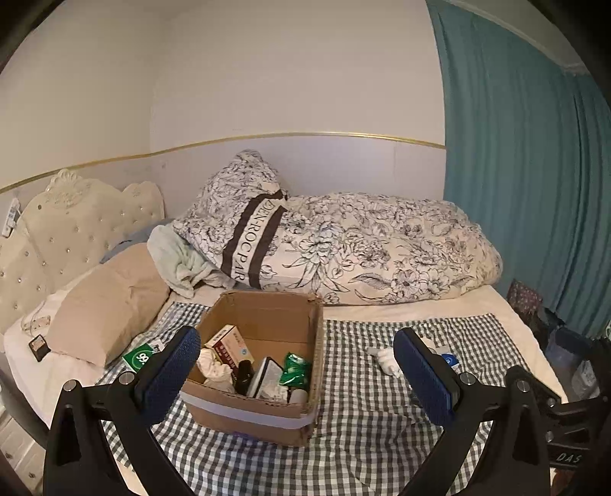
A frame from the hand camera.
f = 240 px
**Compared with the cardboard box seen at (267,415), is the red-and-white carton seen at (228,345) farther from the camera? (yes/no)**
Yes

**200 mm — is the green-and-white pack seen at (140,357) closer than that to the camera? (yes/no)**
No

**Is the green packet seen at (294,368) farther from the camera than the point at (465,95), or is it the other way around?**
The point at (465,95)

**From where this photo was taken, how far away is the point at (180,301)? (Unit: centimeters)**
About 73.9 cm

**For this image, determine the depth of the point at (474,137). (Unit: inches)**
About 40.0 in

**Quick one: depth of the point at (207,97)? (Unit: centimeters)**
About 123.2 cm

